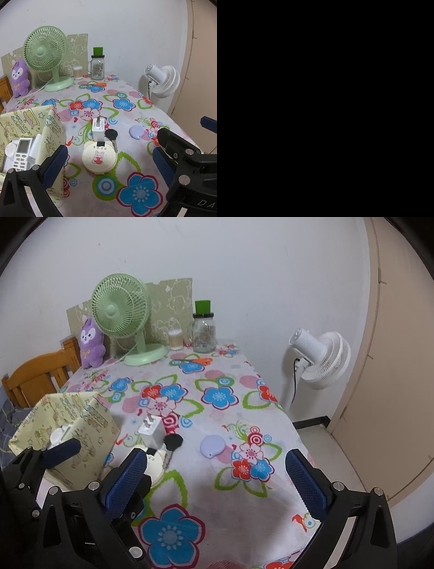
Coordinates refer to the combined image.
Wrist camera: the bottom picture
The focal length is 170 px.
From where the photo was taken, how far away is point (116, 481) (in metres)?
0.070

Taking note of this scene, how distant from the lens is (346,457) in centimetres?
95.8

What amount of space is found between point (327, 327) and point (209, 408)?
0.835m

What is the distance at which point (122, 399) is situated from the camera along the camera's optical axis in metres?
0.369

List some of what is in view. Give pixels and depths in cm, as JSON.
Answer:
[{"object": "white charger plug", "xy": [151, 431], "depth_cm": 23.7}, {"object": "bunny", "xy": [156, 467], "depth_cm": 22.4}, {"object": "lilac oval tag", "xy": [213, 446], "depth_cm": 25.9}, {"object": "black key", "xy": [173, 442], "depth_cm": 26.8}, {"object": "yellow fabric basket", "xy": [89, 425], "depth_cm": 19.7}, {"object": "white floor fan", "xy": [320, 360], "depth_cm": 58.7}]

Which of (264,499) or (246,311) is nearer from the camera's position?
(264,499)

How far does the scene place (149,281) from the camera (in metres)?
0.492

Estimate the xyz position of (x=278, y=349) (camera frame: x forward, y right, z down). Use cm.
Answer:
(76.3, 31.7, -26.2)

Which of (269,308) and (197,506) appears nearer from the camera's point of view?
(197,506)

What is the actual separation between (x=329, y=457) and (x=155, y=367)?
49.84 inches

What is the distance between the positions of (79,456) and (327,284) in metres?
1.086

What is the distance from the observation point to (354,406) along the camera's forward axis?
2.895 feet

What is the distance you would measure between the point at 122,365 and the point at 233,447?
50.9 cm

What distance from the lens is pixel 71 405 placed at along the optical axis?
0.236 m

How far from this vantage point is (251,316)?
64.8 centimetres

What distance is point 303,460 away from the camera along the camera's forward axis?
0.088 metres

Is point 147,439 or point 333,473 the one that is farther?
point 333,473

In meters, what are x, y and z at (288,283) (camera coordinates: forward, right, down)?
(0.552, 0.325, -0.531)
